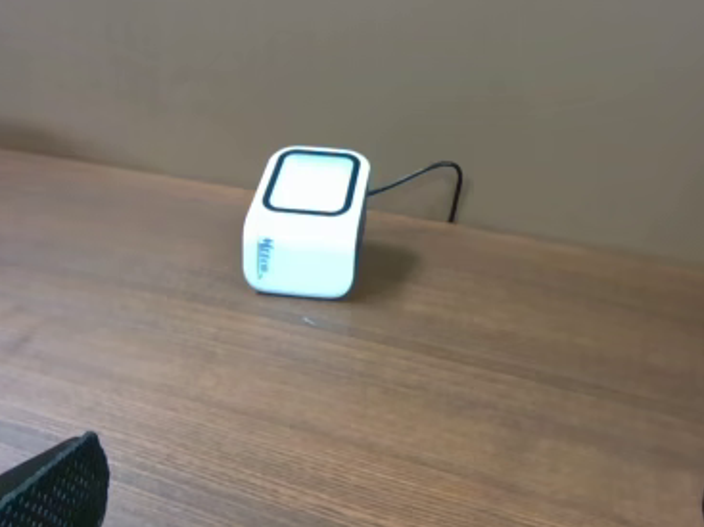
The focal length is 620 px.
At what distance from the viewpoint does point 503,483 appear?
335 millimetres

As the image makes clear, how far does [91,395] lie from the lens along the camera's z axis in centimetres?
39.8

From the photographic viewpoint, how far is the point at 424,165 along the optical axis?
0.627 metres

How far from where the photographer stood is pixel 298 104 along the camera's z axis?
649 mm

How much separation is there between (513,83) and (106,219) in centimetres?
41.4

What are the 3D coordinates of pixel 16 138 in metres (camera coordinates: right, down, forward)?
(-0.420, -0.158, 0.812)

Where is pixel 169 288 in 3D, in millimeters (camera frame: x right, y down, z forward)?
(-144, 19, 513)

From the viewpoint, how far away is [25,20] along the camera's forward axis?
72.5 centimetres

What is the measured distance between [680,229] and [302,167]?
14.06 inches

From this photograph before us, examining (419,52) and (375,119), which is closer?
(419,52)

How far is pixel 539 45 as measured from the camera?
21.07 inches

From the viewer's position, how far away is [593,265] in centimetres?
56.4

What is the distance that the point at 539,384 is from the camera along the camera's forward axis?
1.344 feet

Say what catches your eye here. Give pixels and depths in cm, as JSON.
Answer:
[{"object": "back wall", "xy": [566, 33], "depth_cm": 52.3}]

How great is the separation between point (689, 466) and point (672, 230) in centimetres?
28.9

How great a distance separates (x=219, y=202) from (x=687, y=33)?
474 millimetres

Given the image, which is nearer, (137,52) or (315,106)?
(315,106)

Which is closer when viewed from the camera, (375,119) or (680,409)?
(680,409)
